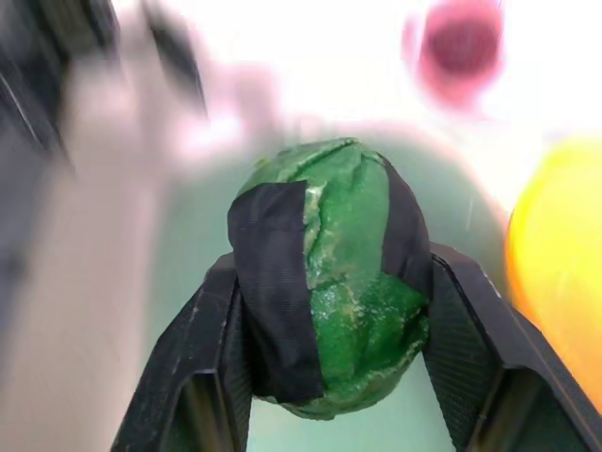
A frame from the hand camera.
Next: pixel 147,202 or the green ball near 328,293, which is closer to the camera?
The green ball near 328,293, I think.

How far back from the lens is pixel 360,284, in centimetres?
It's 6.7 cm away.

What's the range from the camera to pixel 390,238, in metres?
Estimated at 0.071 m.

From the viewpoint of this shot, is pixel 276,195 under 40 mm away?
no

